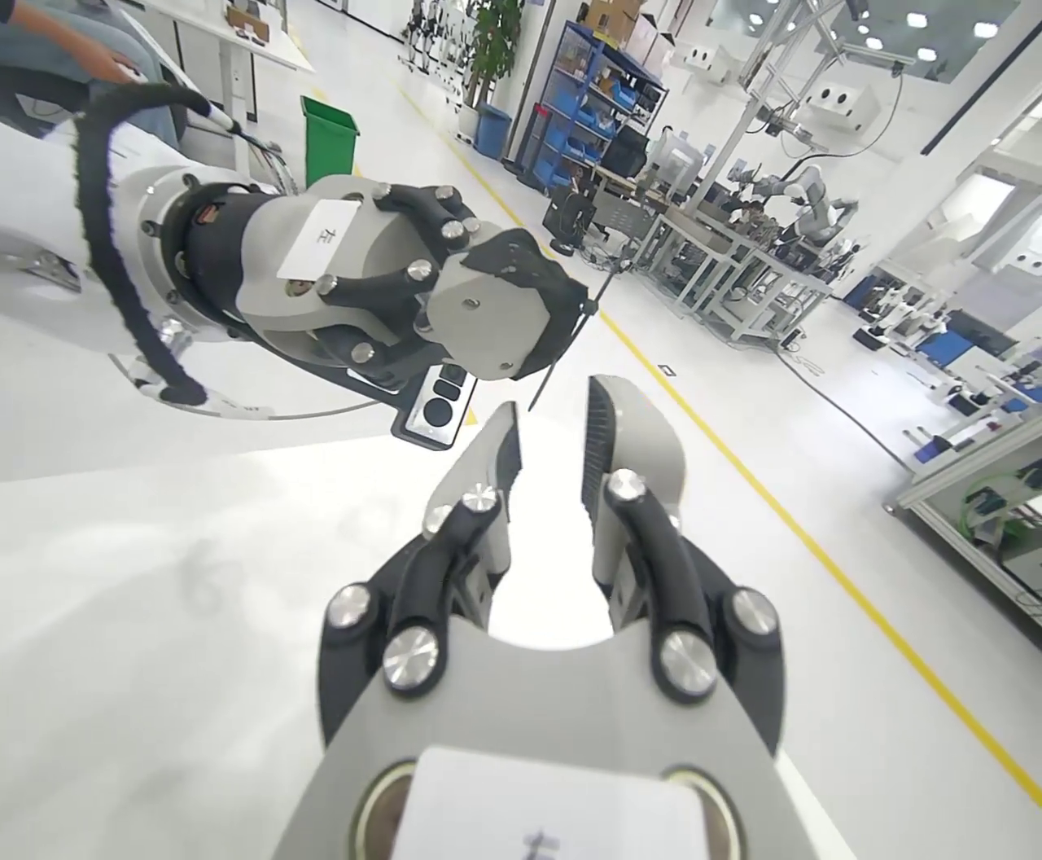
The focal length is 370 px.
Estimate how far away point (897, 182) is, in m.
4.598
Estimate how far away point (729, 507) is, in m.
1.730
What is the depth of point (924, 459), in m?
3.307
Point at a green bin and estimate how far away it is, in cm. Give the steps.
Location: (330, 133)
Edges: (306, 141), (356, 138)
Span in pixels = sqrt((356 - 306)^2 + (141 - 138)^2) = 50 px
True span: about 24.7 cm
Distance from the camera = focal length * true span / span in pixels = 370 * 24.7 / 50 = 182.8 cm
